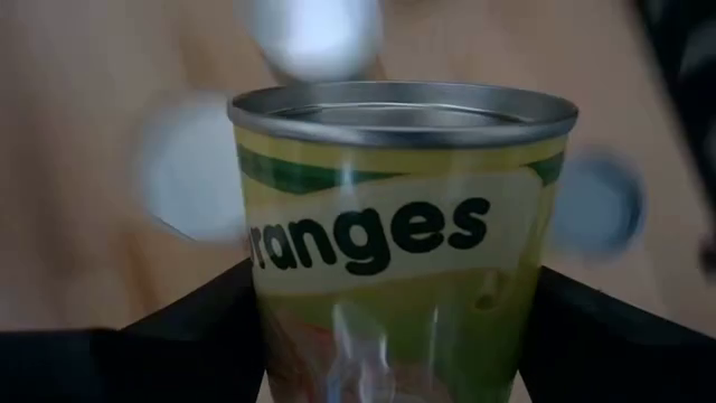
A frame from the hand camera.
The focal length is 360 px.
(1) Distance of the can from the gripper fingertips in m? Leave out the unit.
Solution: 0.060
